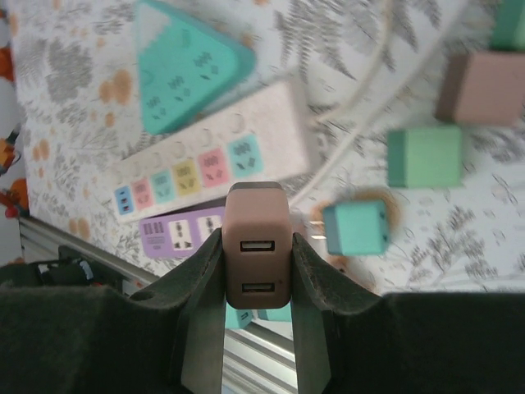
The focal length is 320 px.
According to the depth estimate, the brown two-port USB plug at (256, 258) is 4.6 inches from the camera.
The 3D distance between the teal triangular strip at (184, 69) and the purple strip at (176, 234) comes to 6.9 inches.
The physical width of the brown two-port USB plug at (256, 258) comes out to 1.0 inches.
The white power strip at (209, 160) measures 3.0 inches across.
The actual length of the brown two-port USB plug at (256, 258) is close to 2.1 inches.
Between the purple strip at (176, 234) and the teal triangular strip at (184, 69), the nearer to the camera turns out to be the teal triangular strip.
